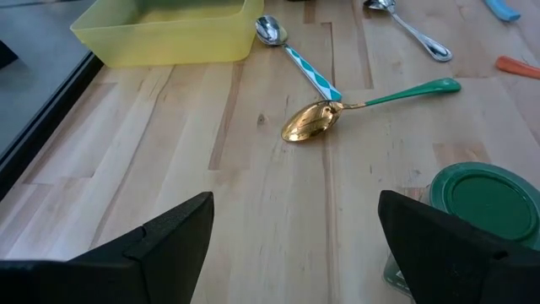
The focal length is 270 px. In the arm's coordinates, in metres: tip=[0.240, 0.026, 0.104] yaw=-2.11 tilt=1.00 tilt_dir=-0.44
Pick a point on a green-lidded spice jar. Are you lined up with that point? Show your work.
Green-lidded spice jar: pixel (477, 191)
Going straight down, the gripper lands at: (310, 275)
Offset right in the picture ≈ 0.077 m
Offset up in the picture ≈ 0.008 m
Picture right, in the arm's axes = (cos(yaw), sin(yaw)) = (cos(-2.11), sin(-2.11)) = (-0.513, -0.858)
Picture up, in the arm's axes = (-sin(yaw), cos(yaw)) = (0.858, -0.513)
Move = offset right · picture right + offset up · picture up = 0.077 · (-0.513, -0.858) + 0.008 · (0.858, -0.513) = (-0.033, -0.070) m
Target = tip + move = (0.240, 0.026) + (-0.033, -0.070) = (0.207, -0.044) m
Distance to move = √((-0.033)² + (-0.070)²) = 0.077 m
Lined up (within 0.02 m)? 0.077 ≥ 0.02, so no
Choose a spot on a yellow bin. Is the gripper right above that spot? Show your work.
Yellow bin: pixel (136, 32)
Going straight down, the gripper lands at: (310, 275)
Offset right in the picture ≈ -0.204 m
Offset up in the picture ≈ 0.295 m
Picture right, in the arm's axes = (cos(yaw), sin(yaw)) = (cos(-2.11), sin(-2.11)) = (-0.513, -0.858)
Picture up, in the arm's axes = (-sin(yaw), cos(yaw)) = (0.858, -0.513)
Move = offset right · picture right + offset up · picture up = -0.204 · (-0.513, -0.858) + 0.295 · (0.858, -0.513) = (0.358, 0.024) m
Target = tip + move = (0.240, 0.026) + (0.358, 0.024) = (0.598, 0.050) m
Distance to move = √(0.358² + 0.024²) = 0.359 m
Lined up (within 0.02 m)? 0.359 ≥ 0.02, so no
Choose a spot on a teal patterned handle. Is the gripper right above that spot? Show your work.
Teal patterned handle: pixel (329, 92)
Going straight down, the gripper lands at: (310, 275)
Offset right in the picture ≈ 0.036 m
Offset up in the picture ≈ 0.187 m
Picture right, in the arm's axes = (cos(yaw), sin(yaw)) = (cos(-2.11), sin(-2.11)) = (-0.513, -0.858)
Picture up, in the arm's axes = (-sin(yaw), cos(yaw)) = (0.858, -0.513)
Move = offset right · picture right + offset up · picture up = 0.036 · (-0.513, -0.858) + 0.187 · (0.858, -0.513) = (0.142, -0.127) m
Target = tip + move = (0.240, 0.026) + (0.142, -0.127) = (0.382, -0.101) m
Distance to move = √(0.142² + (-0.127)²) = 0.191 m
Lined up (within 0.02 m)? 0.191 ≥ 0.02, so no
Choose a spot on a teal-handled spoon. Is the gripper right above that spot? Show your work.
Teal-handled spoon: pixel (312, 121)
Going straight down, the gripper lands at: (310, 275)
Offset right in the picture ≈ 0.013 m
Offset up in the picture ≈ 0.145 m
Picture right, in the arm's axes = (cos(yaw), sin(yaw)) = (cos(-2.11), sin(-2.11)) = (-0.513, -0.858)
Picture up, in the arm's axes = (-sin(yaw), cos(yaw)) = (0.858, -0.513)
Move = offset right · picture right + offset up · picture up = 0.013 · (-0.513, -0.858) + 0.145 · (0.858, -0.513) = (0.118, -0.086) m
Target = tip + move = (0.240, 0.026) + (0.118, -0.086) = (0.358, -0.060) m
Distance to move = √(0.118² + (-0.086)²) = 0.146 m
Lined up (within 0.02 m)? 0.146 ≥ 0.02, so no
